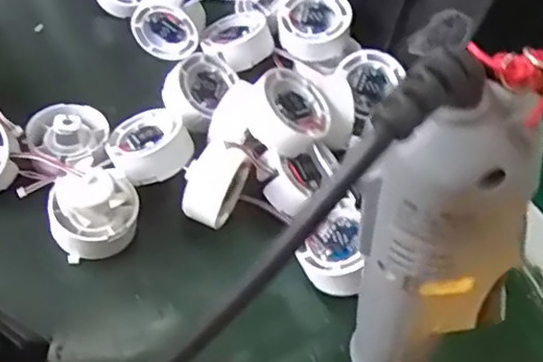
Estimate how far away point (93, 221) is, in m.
0.37
